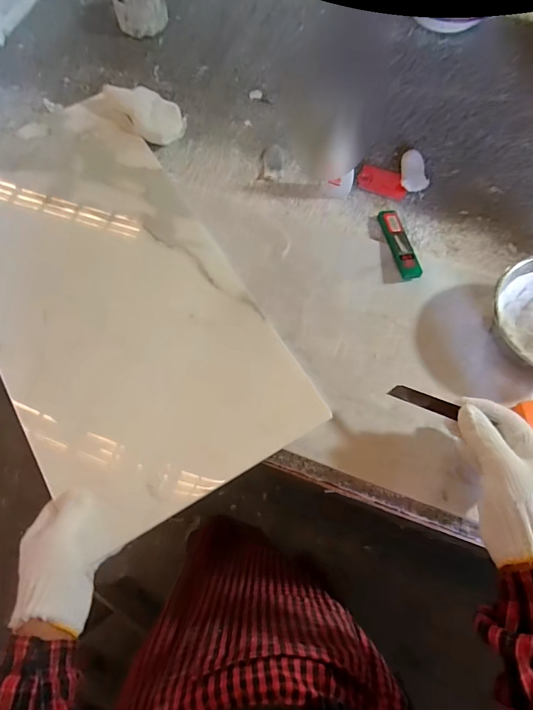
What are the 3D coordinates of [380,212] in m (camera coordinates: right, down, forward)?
(0.154, -0.188, 0.560)

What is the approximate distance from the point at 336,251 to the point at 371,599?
3.332 feet

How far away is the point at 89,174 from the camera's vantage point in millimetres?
563

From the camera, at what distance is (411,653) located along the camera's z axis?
1003 mm

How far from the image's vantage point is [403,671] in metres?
1.00

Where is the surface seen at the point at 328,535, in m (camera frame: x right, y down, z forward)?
(0.181, 0.529, 1.081)

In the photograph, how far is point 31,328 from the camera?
47.0 cm

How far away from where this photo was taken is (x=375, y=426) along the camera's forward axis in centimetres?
42.9

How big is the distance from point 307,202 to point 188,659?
577 mm

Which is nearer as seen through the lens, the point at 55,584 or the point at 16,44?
the point at 55,584

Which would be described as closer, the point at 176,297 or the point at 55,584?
the point at 55,584

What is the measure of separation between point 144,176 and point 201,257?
16.3 cm

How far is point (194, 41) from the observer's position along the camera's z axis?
73.1 centimetres

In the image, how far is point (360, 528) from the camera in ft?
3.57

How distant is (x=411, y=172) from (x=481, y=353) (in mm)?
283

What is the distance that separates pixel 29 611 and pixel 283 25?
90.8 centimetres

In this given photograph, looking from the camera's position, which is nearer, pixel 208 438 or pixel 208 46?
pixel 208 438

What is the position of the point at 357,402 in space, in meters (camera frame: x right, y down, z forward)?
(0.104, 0.057, 0.444)

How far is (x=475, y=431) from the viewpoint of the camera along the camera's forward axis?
348 mm

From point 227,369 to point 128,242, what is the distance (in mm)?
207

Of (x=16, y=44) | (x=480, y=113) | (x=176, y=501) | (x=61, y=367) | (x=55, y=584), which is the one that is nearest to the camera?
(x=55, y=584)

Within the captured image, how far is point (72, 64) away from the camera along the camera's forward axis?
0.70 meters

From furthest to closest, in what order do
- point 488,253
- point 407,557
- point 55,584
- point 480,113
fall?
point 407,557, point 480,113, point 488,253, point 55,584
